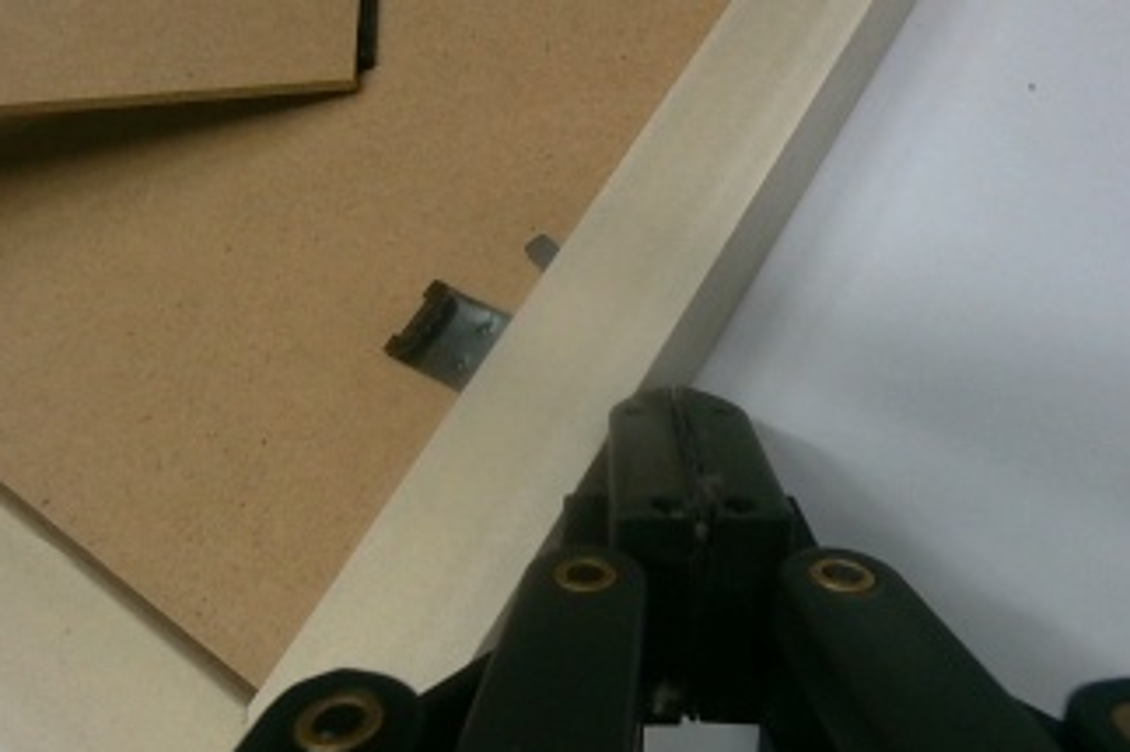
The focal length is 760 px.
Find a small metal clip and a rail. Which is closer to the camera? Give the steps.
Small metal clip: at (446, 330), depth ~ 13.5 cm
Rail: at (624, 330), depth ~ 10.8 cm
Depths: 10.8 < 13.5
Closer to the camera: rail
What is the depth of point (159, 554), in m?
0.136
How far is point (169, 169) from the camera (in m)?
0.188
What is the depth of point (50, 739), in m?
0.113
